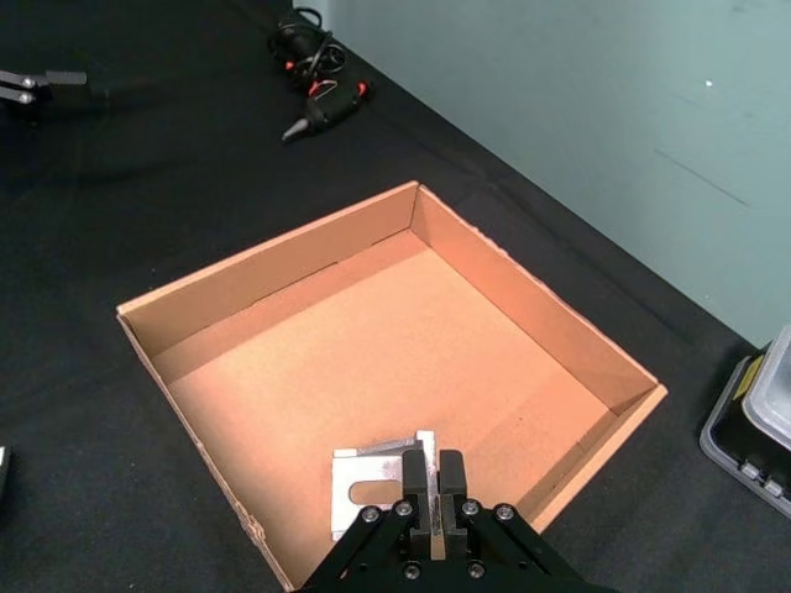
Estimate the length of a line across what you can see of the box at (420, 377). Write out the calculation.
Real span ≈ 21.1 cm
Endpoints: (210, 469), (574, 311)
Span in pixels = √((574 - 210)² + (469 - 311)²) = 397 px
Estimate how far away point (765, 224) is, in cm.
53.5
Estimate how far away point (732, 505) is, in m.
0.260
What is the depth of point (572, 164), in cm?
69.6
